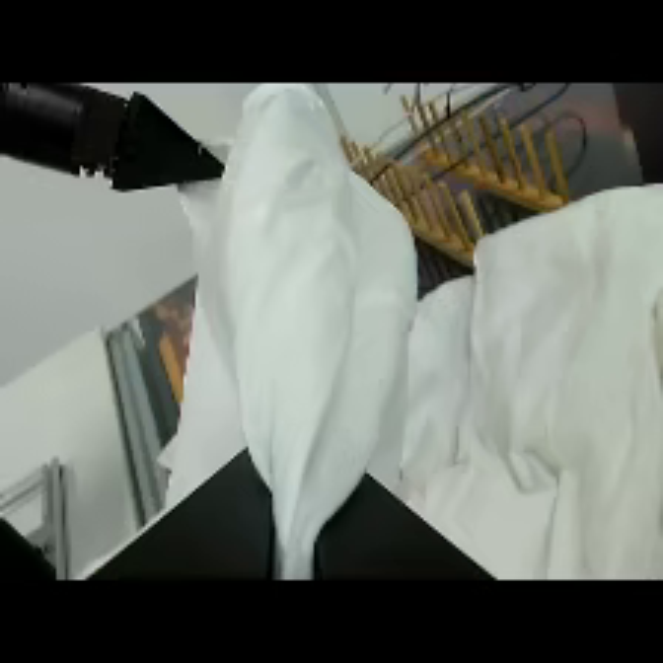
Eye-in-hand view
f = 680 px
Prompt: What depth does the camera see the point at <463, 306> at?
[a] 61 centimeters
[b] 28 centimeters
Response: a

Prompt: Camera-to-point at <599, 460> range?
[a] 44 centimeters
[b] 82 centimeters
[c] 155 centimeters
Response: a

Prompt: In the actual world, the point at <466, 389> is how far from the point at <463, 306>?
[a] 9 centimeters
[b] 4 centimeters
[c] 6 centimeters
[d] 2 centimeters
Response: a

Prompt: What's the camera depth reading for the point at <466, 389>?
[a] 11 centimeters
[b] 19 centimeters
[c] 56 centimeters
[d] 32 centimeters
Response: c

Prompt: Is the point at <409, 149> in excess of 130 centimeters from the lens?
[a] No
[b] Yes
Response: a

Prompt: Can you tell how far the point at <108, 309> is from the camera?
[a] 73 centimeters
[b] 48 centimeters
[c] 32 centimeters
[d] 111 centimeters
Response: d

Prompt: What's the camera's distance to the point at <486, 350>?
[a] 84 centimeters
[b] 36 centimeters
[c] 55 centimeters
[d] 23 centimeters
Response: c

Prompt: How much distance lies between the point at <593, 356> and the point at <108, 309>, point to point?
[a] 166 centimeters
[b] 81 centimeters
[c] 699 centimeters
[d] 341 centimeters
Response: b

